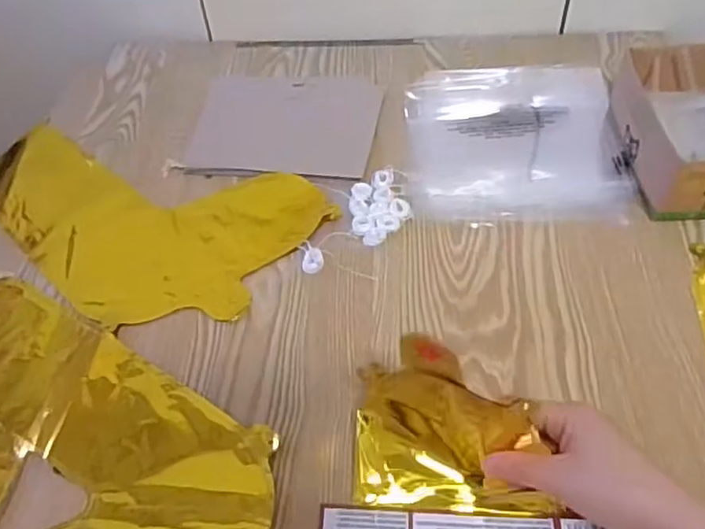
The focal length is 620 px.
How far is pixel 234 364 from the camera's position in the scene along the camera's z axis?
20.16 inches

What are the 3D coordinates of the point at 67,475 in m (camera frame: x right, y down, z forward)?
(-0.211, 0.156, 0.452)

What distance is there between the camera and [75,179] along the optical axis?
0.662 meters

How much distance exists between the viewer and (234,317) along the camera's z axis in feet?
1.778

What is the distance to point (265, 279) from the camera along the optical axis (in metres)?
0.565

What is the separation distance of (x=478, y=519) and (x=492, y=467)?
5.3 cm

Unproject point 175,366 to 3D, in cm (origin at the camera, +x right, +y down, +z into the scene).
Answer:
(-14.7, 8.4, 51.1)

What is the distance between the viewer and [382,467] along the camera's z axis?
1.440ft

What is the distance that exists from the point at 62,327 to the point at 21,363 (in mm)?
43

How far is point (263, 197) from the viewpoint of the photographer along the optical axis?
63.0 cm

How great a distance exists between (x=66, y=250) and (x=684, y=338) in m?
0.557

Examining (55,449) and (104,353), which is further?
(104,353)

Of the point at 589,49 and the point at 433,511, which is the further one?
the point at 589,49

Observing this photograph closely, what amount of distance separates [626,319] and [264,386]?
0.300 metres

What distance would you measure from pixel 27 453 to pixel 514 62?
65.4cm

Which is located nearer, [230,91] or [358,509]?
[358,509]

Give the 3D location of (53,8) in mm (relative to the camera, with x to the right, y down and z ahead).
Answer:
(-529, -453, 1080)

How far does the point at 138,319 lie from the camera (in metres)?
0.539

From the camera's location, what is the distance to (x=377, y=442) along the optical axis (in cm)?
44.4

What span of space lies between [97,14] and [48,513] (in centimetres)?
98.2

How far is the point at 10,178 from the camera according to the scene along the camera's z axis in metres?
0.677

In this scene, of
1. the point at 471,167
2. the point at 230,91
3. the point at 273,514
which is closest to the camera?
the point at 273,514

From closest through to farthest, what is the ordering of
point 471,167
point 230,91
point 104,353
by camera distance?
point 104,353
point 471,167
point 230,91
